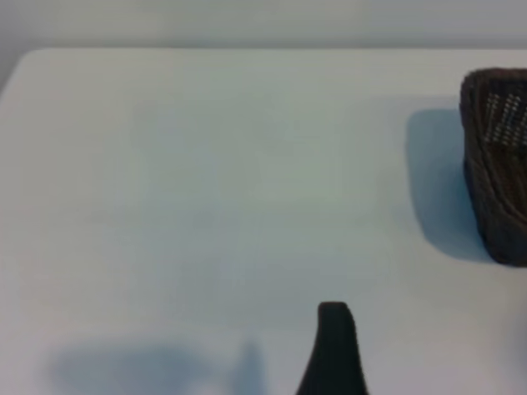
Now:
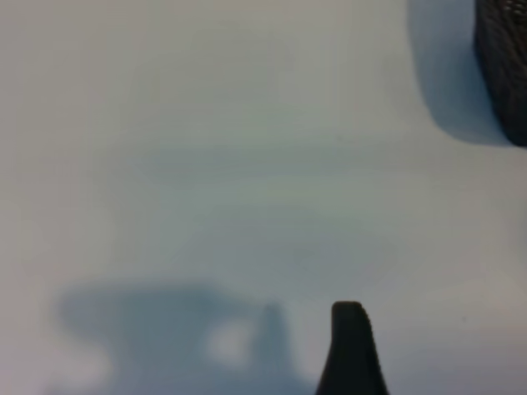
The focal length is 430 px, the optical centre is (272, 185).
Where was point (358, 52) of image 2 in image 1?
[358, 167]
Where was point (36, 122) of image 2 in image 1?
[73, 217]
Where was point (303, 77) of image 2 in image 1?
[308, 187]
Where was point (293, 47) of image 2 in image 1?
[301, 160]
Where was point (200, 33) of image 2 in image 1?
[221, 143]
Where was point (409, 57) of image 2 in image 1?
[403, 173]
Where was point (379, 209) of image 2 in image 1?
[371, 316]
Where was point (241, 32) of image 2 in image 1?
[257, 143]
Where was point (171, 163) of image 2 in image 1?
[187, 261]
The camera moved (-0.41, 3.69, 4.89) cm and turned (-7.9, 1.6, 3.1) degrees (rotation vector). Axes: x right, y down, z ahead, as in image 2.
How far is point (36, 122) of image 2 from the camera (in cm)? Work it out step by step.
In image 1: (73, 217)
Lens distortion: small
With the camera's turn undone = (73, 217) rotated by (7.9, -1.6, -3.1) degrees = (59, 169)
Parallax in y = 169 − 122 = 47 px
Pixels from centre = 169 − 185 = -16 px
Depth = (focal length × move down − pixels from centre × move ahead) ÷ parallax = (430 × 3.69 − (-16) × 4.89) ÷ 47 = (1586.7 − (-78.24)) ÷ 47 = 1664.94 ÷ 47 = 35.4 cm
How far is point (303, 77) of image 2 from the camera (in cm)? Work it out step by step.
In image 1: (308, 187)
Lens distortion: small
With the camera's turn undone = (308, 187) rotated by (7.9, -1.6, -3.1) degrees = (295, 126)
Parallax in y = 126 − 77 = 49 px
Pixels from centre = 126 − 185 = -59 px
Depth = (focal length × move down − pixels from centre × move ahead) ÷ parallax = (430 × 3.69 − (-59) × 4.89) ÷ 49 = (1586.7 − (-288.51)) ÷ 49 = 1875.21 ÷ 49 = 38.3 cm
